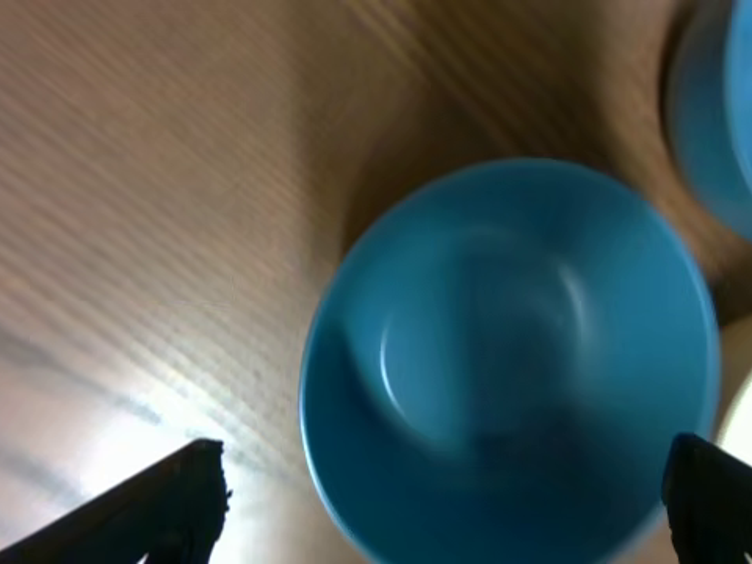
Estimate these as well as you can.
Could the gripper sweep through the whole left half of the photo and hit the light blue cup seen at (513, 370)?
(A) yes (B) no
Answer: B
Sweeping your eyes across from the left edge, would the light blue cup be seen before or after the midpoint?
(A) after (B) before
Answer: A
